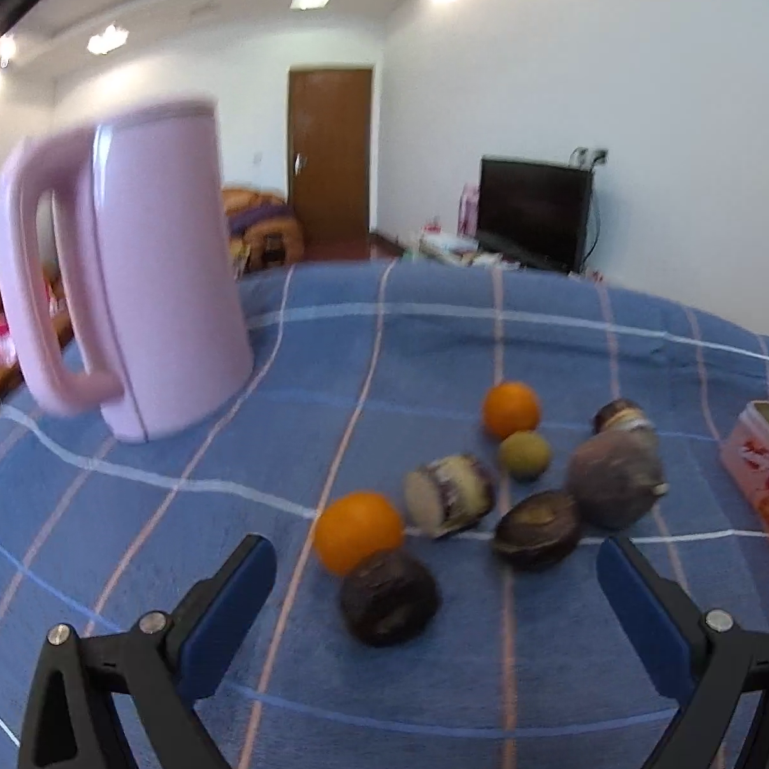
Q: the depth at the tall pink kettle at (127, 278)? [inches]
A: 6.2
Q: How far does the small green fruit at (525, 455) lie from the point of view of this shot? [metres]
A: 0.200
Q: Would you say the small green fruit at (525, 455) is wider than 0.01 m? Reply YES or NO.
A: YES
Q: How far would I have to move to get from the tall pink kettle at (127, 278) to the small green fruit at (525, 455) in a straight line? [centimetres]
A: 24.6
